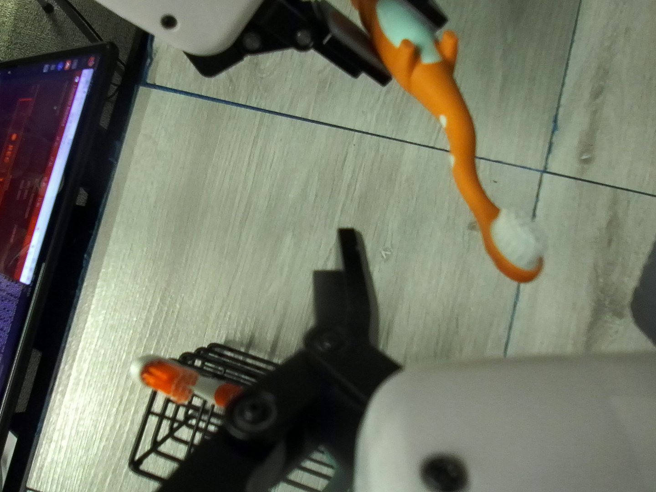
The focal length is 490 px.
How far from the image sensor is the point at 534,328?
0.35m

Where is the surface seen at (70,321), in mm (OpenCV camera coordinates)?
(-189, 55, 355)

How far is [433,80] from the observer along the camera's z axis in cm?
19.1

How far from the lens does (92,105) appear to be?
13.97 inches

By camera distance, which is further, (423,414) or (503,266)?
(503,266)

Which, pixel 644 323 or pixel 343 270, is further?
pixel 644 323

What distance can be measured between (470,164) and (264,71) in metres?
0.24

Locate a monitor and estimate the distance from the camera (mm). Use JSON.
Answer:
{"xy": [12, 182], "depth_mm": 391}

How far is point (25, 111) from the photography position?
40.1 cm

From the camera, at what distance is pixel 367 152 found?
361 mm

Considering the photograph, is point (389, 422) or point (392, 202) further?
point (392, 202)

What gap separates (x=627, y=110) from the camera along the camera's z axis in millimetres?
360

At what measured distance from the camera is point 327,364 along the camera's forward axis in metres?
0.10

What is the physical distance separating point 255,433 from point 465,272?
0.28 metres

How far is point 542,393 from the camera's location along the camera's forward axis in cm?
7.9

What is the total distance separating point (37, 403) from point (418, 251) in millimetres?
297

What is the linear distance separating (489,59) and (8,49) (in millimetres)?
1269

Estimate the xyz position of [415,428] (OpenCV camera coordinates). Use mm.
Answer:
(13, 27, 74)
